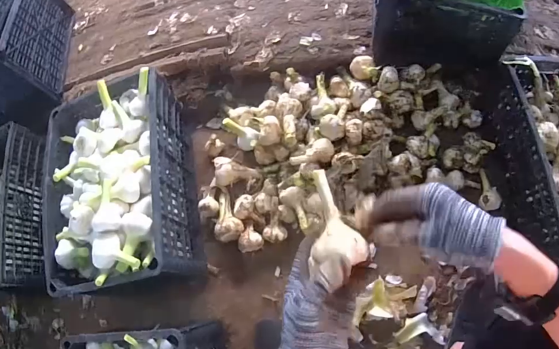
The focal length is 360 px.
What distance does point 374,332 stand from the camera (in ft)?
2.286

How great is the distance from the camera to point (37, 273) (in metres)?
0.817

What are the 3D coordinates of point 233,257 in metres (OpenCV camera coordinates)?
(-0.111, 0.195, 0.829)

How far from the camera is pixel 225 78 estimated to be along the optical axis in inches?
36.95

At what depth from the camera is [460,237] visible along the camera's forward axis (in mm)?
264

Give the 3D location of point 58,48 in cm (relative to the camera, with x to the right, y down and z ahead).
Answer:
(-75.3, -46.9, 99.1)

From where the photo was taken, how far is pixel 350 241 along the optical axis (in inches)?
12.30

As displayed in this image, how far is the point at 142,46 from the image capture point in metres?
0.932

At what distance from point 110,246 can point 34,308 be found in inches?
25.05

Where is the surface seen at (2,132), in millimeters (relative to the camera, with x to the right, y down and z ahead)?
(-822, -176, 814)

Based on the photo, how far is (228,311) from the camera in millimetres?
777

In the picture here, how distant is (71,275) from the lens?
0.659 metres

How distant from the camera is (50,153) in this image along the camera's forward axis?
0.730 meters
